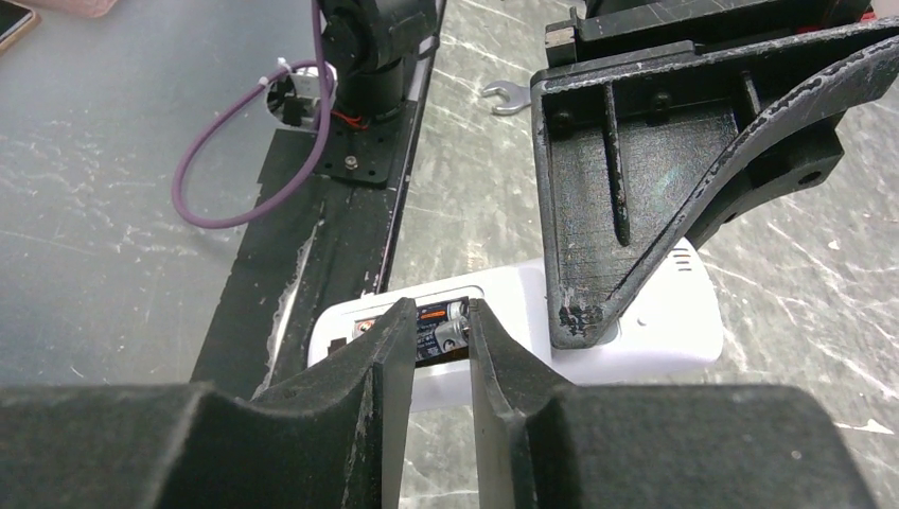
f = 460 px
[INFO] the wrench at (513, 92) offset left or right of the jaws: right 2.6 inches
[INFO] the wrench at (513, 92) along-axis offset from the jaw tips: 14.7 inches
